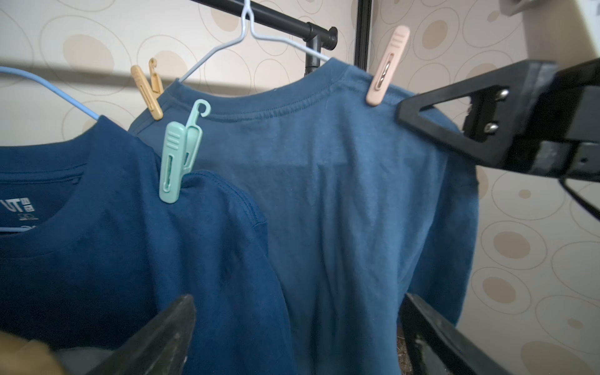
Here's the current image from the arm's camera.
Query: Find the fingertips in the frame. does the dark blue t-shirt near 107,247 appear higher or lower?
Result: Higher
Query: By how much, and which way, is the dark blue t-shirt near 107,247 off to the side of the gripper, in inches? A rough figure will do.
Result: Left 6in
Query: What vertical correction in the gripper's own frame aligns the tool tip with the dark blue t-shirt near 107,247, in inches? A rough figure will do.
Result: Down 1in
